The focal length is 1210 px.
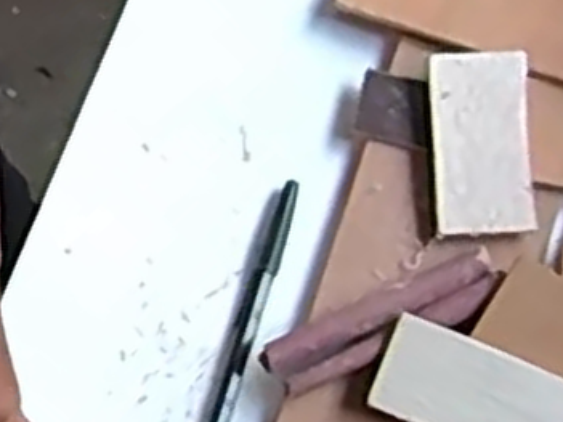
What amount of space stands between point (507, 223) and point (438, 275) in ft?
0.118

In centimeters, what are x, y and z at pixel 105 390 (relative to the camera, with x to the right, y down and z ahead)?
(-7.2, 7.3, 48.9)

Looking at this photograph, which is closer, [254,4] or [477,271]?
[477,271]

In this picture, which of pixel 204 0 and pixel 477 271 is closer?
pixel 477 271

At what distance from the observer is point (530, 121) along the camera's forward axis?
1.669 ft

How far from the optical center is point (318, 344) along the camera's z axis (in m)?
0.471

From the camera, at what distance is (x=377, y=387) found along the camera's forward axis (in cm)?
46.9

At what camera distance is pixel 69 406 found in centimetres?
48.5

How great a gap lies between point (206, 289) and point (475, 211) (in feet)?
0.379

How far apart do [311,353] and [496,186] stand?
103 millimetres

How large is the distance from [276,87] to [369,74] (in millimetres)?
41

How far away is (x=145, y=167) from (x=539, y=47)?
0.175 metres

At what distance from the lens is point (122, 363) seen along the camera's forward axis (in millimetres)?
493

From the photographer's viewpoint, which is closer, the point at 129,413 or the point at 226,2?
the point at 129,413

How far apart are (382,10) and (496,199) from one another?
0.095 meters

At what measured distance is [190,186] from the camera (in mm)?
516

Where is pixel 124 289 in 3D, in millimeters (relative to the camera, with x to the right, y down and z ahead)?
(-65, 33, 504)

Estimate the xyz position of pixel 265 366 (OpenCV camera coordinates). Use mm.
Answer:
(-6, 62, 477)

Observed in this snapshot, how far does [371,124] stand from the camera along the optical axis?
0.514 m

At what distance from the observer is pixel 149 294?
19.78 inches

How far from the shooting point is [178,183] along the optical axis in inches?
20.34
